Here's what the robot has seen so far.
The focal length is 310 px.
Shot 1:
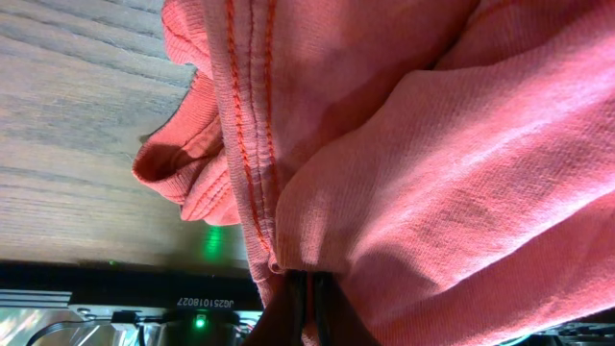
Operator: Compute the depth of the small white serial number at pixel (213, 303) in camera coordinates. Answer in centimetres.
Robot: 26.1
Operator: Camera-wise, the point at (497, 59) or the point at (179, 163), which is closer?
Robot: point at (497, 59)
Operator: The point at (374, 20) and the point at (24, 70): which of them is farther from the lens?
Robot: point at (24, 70)
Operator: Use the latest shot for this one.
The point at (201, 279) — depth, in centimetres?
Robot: 27.1
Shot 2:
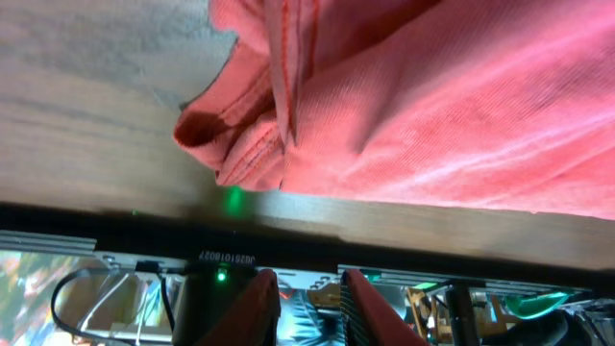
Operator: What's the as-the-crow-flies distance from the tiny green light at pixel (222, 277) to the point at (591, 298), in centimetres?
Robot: 41.0
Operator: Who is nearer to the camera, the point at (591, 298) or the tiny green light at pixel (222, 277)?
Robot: tiny green light at pixel (222, 277)
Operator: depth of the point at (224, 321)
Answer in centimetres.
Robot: 6.3
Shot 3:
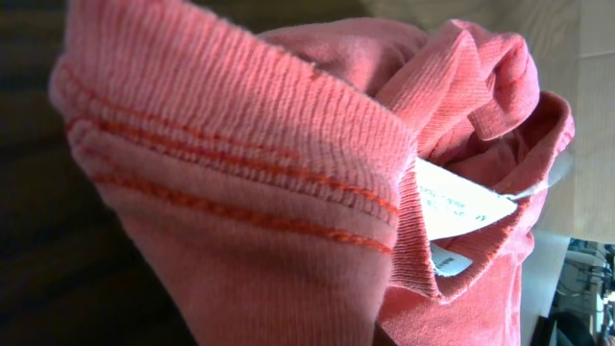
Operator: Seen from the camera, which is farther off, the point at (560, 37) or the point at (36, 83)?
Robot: point at (560, 37)
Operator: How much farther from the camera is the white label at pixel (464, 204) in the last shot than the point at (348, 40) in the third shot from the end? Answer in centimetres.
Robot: 4.2
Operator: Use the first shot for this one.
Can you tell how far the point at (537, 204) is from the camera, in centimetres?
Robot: 8.7
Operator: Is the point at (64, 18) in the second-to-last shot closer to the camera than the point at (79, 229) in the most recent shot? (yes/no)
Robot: No
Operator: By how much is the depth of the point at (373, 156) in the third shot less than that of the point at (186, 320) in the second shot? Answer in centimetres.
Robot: 18.5
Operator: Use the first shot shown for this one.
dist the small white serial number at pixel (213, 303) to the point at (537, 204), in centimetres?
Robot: 24.8
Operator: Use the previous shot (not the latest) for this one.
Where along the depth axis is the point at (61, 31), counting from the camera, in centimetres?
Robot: 10.9
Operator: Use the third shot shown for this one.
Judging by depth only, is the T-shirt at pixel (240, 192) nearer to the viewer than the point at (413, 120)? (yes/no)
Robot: Yes
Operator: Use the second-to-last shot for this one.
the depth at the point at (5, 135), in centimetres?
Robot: 16.2
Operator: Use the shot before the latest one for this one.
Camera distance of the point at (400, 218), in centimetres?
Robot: 24.1
